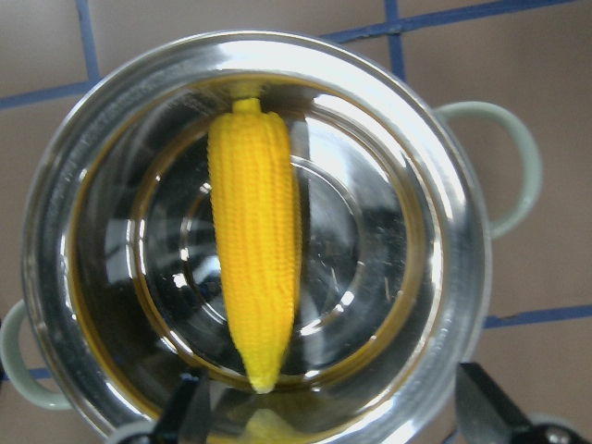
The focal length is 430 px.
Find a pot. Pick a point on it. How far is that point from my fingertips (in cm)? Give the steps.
Where the fingertips would meet: at (329, 377), depth ≈ 16.0 cm
Pot: at (126, 312), depth ≈ 27.5 cm
Forward = object depth - fingertip depth = 27.5 - 16.0 = 11.5 cm
Right of the fingertips ≈ -12.2 cm
Down from the fingertips ≈ -0.1 cm
Straight-line distance = √(forward² + right² + down²) = √(11.5² + (-12.2)² + (-0.1)²) = 16.8 cm
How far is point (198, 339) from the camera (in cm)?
31.0
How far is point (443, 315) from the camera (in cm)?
21.4
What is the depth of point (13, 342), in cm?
25.0
